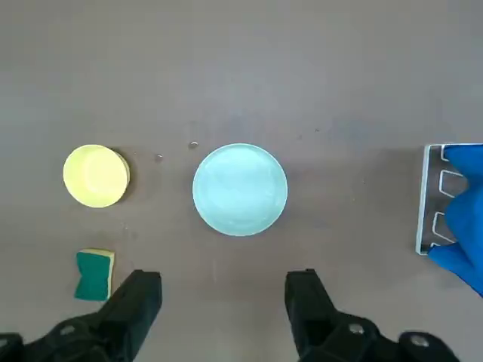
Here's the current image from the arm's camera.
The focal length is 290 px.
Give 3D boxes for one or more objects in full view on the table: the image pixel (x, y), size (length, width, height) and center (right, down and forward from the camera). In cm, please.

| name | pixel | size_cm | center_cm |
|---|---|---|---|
| yellow cup | [96, 176] | [11.2, 11.1, 4.0] | [-27.7, -0.9, 56.6] |

